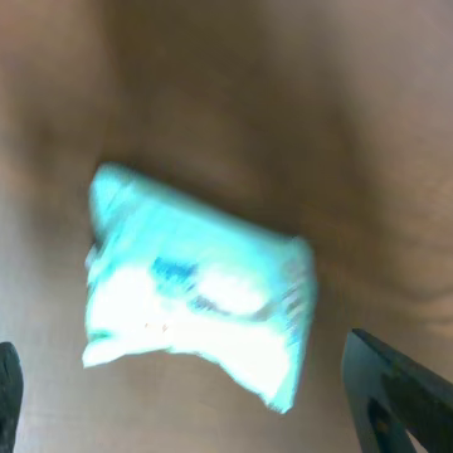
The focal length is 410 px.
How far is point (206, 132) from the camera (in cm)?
20.1
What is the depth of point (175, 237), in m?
0.169
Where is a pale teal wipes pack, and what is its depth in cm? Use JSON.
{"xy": [203, 283], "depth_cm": 17.0}
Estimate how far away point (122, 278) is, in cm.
16.4
